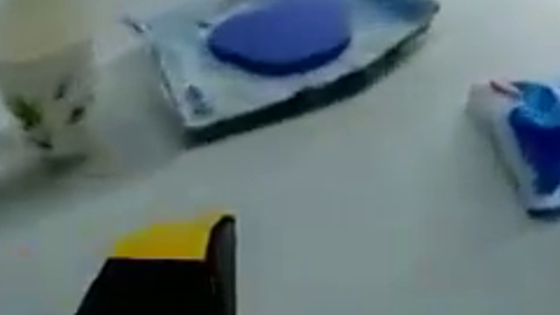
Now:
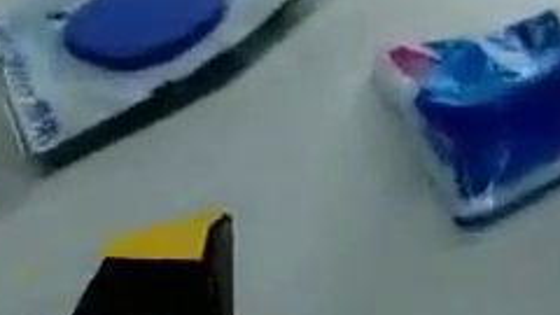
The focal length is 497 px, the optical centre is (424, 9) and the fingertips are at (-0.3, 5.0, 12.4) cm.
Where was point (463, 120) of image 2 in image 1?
[541, 137]
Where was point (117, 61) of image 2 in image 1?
[264, 66]
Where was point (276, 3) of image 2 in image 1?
[396, 39]
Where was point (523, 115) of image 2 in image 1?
out of view
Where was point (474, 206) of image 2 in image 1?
[546, 202]
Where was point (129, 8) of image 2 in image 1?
[271, 27]
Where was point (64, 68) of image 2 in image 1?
[210, 66]
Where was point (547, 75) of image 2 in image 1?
out of view
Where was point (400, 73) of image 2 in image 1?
[495, 97]
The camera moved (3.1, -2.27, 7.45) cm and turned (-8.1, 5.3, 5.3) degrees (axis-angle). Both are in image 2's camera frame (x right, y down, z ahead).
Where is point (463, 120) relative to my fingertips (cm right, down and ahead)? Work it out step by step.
Match in image 1: (541, 137)
Lens distortion: small
Corrected for the turn = (541, 137) rotated by (8.1, -5.3, -5.3) degrees = (499, 54)
Disparity in y = 54 - 120 = -66 px
Pixels from centre = 54 - 9 = 45 px
Depth = (focal length × move down - pixels from centre × move ahead) / disparity = (497 × (-2.27) - 45 × 7.45) / (-66) = (-1128.19 - 335.25) / (-66) = -1463.44 / (-66) = 22.2 cm
Right of the camera = (x - centre x) × depth / focal length = (463 - 424) × 22.2 / 497 = 1.7 cm
Down from the camera = (y - centre y) × depth / focal length = (120 - 9) × 22.2 / 497 = 5.0 cm
Offset = (right, down, depth) - fingertips = (1.7, 5.0, 22.2) - (-0.3, 5.0, 12.4) = (2.0, 0.0, 9.8) cm
Between the fingers? no
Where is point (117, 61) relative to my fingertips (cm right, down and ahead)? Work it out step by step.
Match in image 1: (264, 66)
Lens distortion: too large to triangulate
Depth ≈ 22.7 cm
Right of the camera ≈ -16.4 cm
Down from the camera ≈ 2.8 cm
Offset = (right, down, depth) - fingertips = (-16.4, 2.8, 22.7) - (-0.3, 5.0, 12.4) = (-16.1, -2.2, 10.3) cm
Between the fingers? no
